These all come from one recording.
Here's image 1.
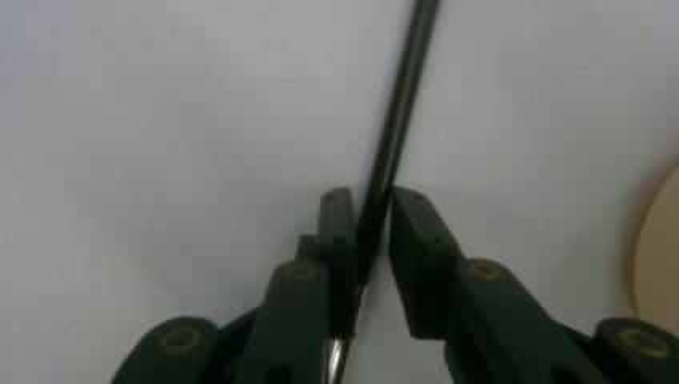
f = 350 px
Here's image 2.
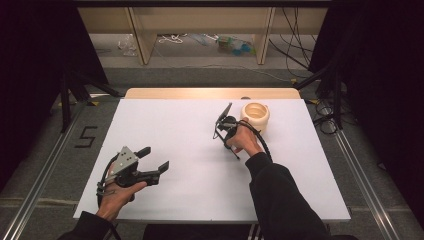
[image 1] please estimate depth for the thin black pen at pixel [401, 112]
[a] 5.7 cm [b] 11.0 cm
b
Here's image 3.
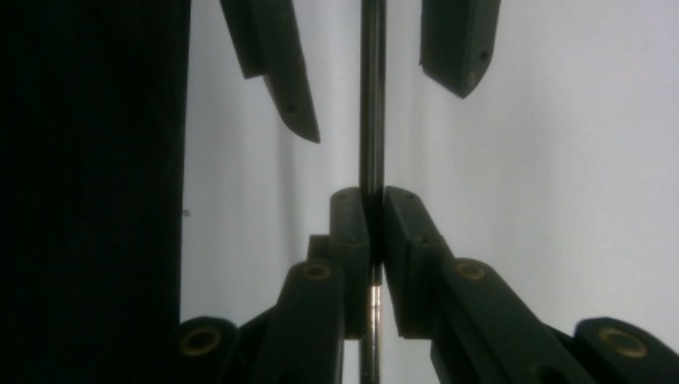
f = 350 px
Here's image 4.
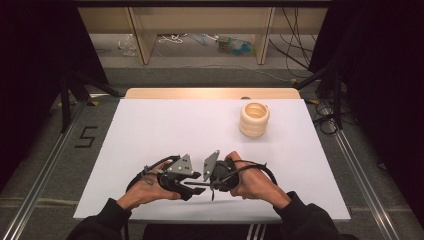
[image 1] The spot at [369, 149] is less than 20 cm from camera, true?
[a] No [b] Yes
b
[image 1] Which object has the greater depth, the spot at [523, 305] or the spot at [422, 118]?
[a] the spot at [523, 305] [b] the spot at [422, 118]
b
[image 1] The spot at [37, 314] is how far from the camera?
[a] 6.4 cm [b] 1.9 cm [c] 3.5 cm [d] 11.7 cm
d
